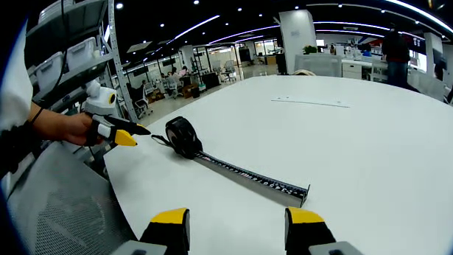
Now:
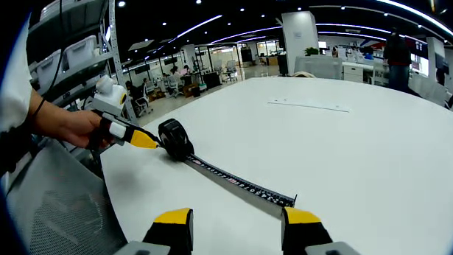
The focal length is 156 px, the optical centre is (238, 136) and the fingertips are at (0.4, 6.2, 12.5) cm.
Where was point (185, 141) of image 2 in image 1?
[194, 139]
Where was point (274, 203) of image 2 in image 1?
[288, 194]
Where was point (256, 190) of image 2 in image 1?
[269, 183]
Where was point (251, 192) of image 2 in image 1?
[265, 185]
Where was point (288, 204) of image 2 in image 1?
[302, 194]
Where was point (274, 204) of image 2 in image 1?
[288, 195]
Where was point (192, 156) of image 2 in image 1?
[201, 153]
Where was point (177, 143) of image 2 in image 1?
[185, 140]
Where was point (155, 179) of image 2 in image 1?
[162, 177]
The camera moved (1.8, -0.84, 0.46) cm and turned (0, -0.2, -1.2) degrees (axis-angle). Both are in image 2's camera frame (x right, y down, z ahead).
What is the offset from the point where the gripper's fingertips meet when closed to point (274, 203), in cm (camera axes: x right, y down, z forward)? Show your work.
Match in image 1: (288, 194)
Lens distortion: too large to triangulate
Depth by eye: about 18.0 cm
Right of the camera: about 4.5 cm
Down from the camera: about 8.3 cm
From the fingertips = (right, down, depth) - fingertips = (4.5, 8.3, 18.0) - (0.4, 6.2, 12.5) = (4.1, 2.1, 5.5) cm
If I closed now, would that point be between the fingertips? no
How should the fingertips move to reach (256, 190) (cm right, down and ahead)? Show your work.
Match in image 1: (269, 183)
Lens distortion: small
Without the rotation = (269, 183) rotated by (0, 0.2, 1.2) degrees = (269, 184)
Shift in x = 269 - 256 = 13 px
Pixels from centre = 269 - 238 = 31 px
Depth = (focal length * move right - pixels from centre * move ahead) / shift = (156 * 1.8 - 31 * 0.46) / 13 = (280.8 - 14.26) / 13 = 266.54 / 13 = 20.5 cm
Right of the camera: about 2.5 cm
Down from the camera: about 7.4 cm
From the fingertips = (right, down, depth) - fingertips = (2.5, 7.4, 20.5) - (0.4, 6.2, 12.5) = (2.1, 1.2, 8.0) cm
If I closed now, would that point be between the fingertips? no
